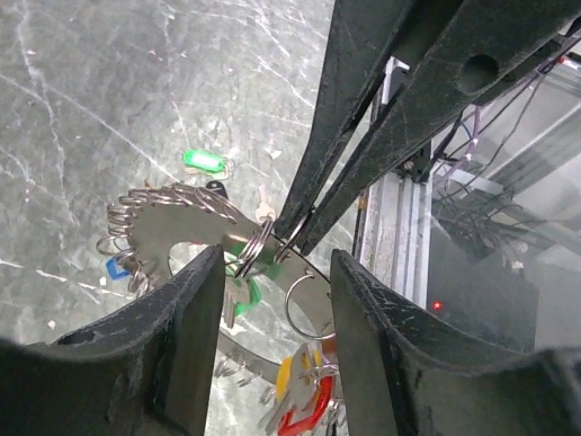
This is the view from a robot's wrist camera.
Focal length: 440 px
The photo places the surface at 468,72 at a depth of 3.9 inches.
Comparing the surface at 439,29 and the surface at 5,2, the more distant object is the surface at 5,2.
The surface at 206,89 lies at a distance from the surface at 318,160 of about 19.6 inches.
Between the surface at 318,160 and the surface at 282,161, the nearer to the camera turns out to be the surface at 318,160.
The surface at 206,89 is at a depth of 22.9 inches.
